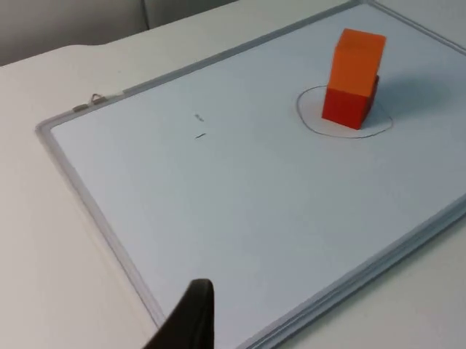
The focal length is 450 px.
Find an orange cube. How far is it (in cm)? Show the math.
Position in the image: (352, 87)
Edges: (344, 124), (363, 32)
Size in pixels = sqrt((363 - 344)^2 + (124 - 32)^2) = 94 px
Physical size: about 10.8 cm
Depth = focal length * physical size / size in pixels = 450 * 10.8 / 94 = 51.7 cm
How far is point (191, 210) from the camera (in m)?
0.48
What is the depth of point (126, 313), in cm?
40.9
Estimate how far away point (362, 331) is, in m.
0.40
